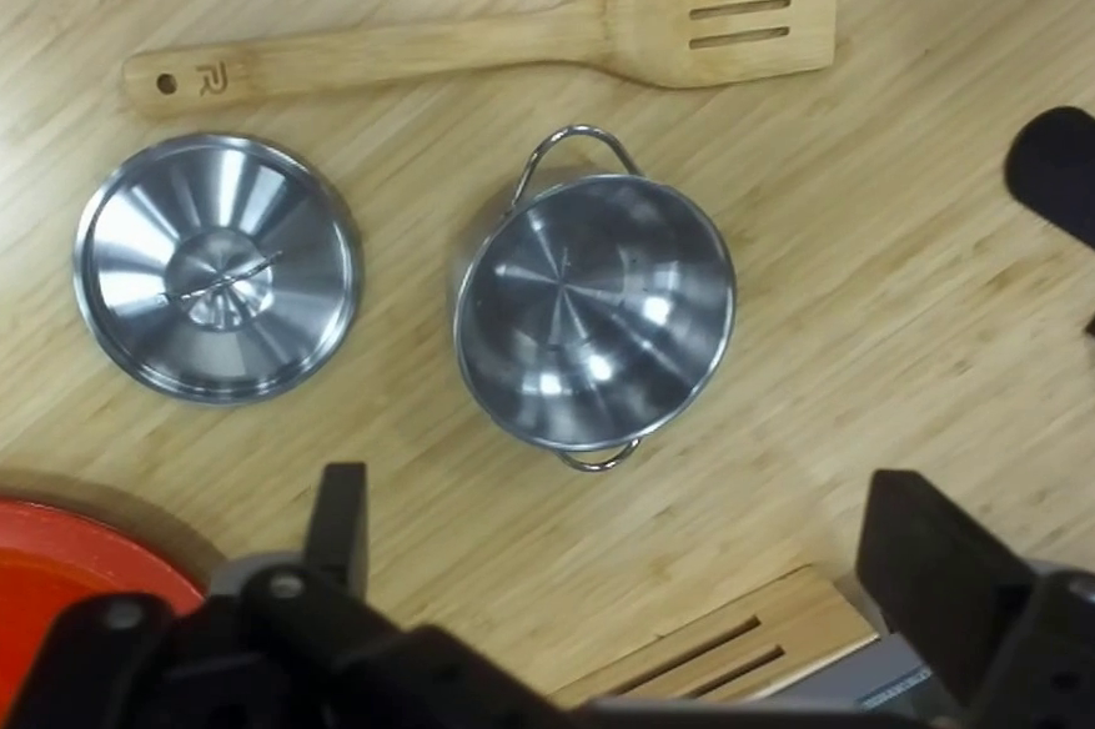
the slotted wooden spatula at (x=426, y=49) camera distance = 36 centimetres
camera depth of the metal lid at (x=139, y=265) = 38 centimetres
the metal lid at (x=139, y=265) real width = 12 centimetres
